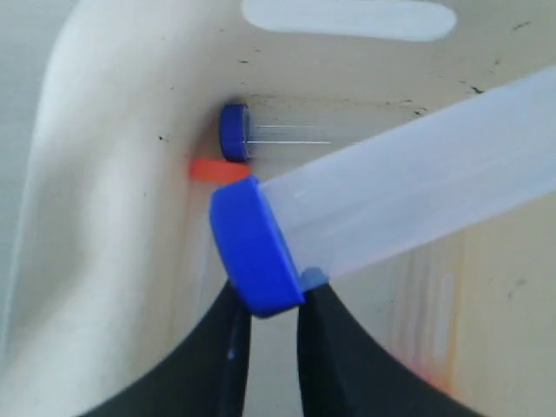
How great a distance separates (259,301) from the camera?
9.6 cm

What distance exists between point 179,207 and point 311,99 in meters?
0.100

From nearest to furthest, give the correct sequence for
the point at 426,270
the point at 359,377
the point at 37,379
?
the point at 359,377
the point at 37,379
the point at 426,270

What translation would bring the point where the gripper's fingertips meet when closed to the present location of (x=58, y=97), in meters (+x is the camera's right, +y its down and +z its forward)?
(-0.069, -0.062, 0.018)

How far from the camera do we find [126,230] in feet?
0.655

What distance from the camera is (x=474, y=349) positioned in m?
0.244

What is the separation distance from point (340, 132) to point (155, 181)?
0.113 m

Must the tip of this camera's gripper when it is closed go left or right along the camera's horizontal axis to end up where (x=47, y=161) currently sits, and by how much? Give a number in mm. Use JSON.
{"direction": "left", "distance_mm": 74}

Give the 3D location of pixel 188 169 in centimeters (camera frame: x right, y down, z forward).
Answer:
(-5.3, -1.2, 25.8)

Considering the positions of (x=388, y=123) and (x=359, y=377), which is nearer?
(x=359, y=377)

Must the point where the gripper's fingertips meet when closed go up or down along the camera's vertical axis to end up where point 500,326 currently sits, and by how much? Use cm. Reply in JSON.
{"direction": "down", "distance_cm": 4.3}

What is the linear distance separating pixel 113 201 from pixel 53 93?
2.42 inches

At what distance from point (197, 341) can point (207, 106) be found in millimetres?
176

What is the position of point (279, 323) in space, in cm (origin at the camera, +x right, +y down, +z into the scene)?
(0.1, 8.0, 25.8)

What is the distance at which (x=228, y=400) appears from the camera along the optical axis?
0.068 m

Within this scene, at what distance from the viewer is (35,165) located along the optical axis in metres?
0.135

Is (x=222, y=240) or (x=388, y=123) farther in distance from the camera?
(x=388, y=123)

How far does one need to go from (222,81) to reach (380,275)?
143 millimetres

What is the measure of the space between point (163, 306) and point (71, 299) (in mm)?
93

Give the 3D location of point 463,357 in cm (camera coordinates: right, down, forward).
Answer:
(10.6, 9.5, 24.5)

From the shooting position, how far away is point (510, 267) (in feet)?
0.791

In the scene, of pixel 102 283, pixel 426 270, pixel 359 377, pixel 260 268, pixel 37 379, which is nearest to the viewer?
pixel 359 377

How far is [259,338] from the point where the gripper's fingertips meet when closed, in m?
0.150

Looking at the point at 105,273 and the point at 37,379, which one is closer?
the point at 37,379

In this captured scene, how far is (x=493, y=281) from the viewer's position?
0.243 m

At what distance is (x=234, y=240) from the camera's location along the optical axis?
96 millimetres

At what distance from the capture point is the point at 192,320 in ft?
0.860
